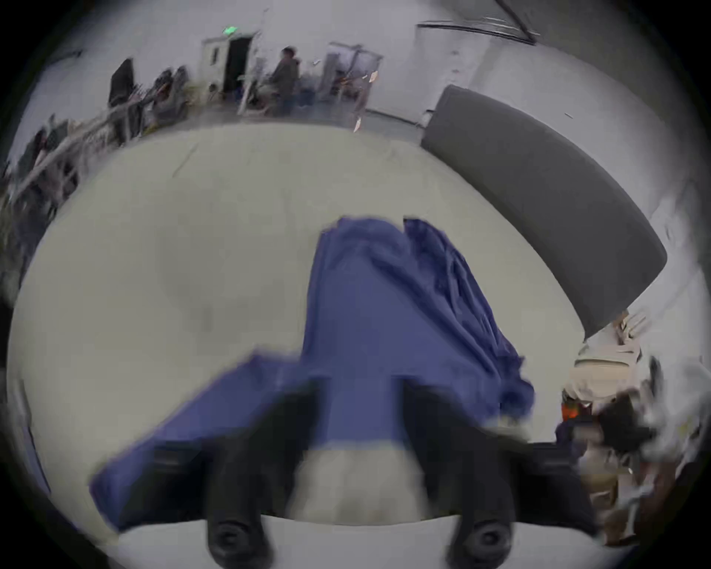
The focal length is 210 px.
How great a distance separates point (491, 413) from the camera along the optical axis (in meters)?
0.20

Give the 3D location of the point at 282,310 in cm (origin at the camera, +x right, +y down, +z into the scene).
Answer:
(-9.9, 3.5, 27.5)

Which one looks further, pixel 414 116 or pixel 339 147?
pixel 414 116

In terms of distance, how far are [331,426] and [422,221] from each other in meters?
0.41

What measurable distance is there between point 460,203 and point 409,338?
0.68 m

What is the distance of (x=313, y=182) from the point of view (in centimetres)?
50.1

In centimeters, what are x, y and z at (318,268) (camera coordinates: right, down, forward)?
(-5.9, -2.7, 32.9)

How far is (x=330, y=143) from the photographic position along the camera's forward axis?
75.3 cm

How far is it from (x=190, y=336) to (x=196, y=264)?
125 millimetres

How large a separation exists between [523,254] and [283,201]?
81.9 centimetres

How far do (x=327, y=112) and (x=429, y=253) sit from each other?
5.53 m

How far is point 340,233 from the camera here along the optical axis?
0.38m

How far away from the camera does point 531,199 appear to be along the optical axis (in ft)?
2.18

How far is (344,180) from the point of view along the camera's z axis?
54.8 cm

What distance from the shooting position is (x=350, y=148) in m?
0.76

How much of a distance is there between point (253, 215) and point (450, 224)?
517 mm

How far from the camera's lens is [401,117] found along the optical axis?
19.021 ft

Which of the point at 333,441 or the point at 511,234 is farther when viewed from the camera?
the point at 511,234

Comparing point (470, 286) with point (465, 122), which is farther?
point (465, 122)

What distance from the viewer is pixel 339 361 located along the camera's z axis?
245 millimetres

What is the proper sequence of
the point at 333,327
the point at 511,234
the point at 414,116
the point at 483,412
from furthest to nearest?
the point at 414,116, the point at 511,234, the point at 333,327, the point at 483,412

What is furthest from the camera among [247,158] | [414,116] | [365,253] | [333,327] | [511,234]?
[414,116]

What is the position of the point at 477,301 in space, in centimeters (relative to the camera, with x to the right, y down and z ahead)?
(22.3, 3.0, 34.6)
